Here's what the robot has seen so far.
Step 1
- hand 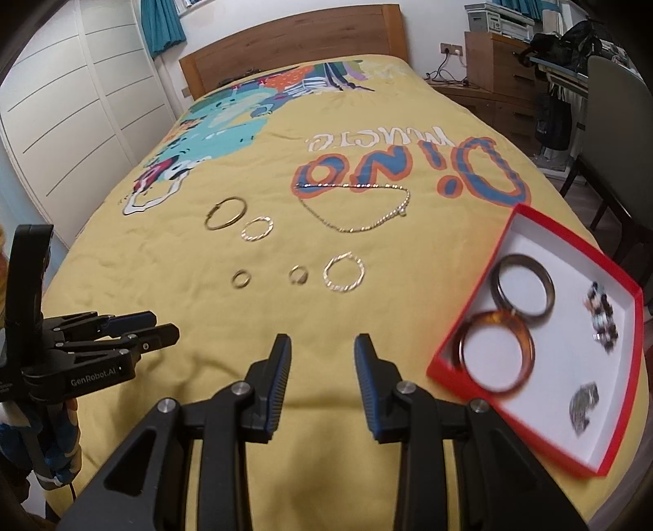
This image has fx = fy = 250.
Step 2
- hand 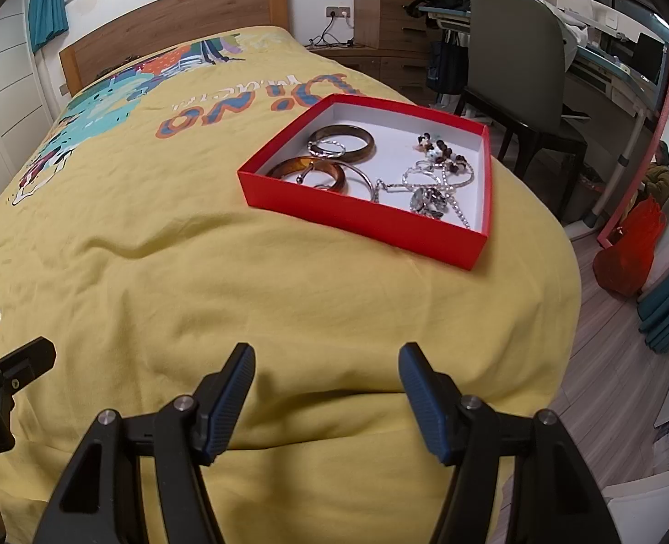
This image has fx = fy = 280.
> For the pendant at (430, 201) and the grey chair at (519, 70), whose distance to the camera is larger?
The grey chair
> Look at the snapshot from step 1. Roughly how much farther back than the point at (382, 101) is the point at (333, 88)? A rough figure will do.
215 mm
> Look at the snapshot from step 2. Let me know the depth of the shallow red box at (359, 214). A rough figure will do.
195 mm
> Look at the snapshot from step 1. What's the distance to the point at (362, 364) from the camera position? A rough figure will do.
95 mm
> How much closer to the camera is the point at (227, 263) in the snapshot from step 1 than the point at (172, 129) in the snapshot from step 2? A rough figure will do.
92 mm
